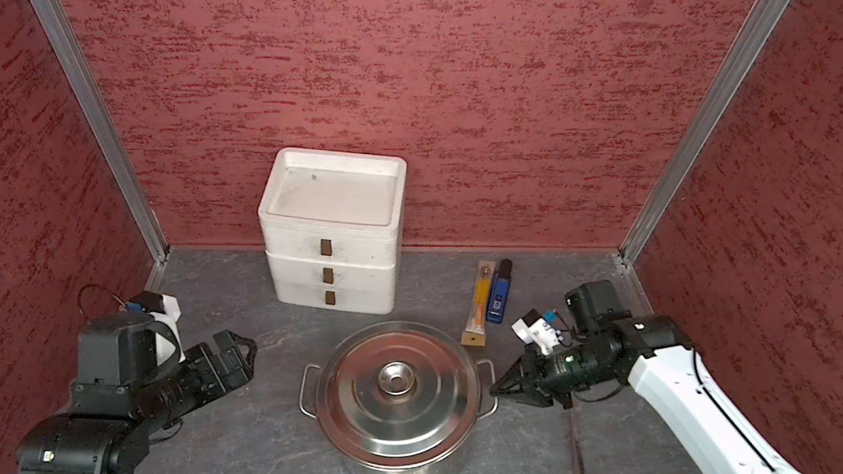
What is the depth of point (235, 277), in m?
1.177
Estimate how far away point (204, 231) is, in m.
1.236
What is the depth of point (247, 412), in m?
0.943
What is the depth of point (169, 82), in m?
0.934
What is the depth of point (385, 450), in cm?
80.3
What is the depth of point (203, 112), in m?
0.985
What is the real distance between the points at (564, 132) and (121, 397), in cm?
95.0
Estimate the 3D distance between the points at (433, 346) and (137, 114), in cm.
74.8
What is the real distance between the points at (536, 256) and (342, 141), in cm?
56.1
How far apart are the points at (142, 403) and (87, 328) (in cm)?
9.0
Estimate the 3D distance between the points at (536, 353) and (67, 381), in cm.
82.3
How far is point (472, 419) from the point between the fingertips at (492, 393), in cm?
5.3
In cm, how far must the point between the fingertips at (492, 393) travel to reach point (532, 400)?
7.7
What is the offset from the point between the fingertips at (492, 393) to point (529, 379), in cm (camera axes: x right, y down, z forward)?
2.9, -3.8, -9.2
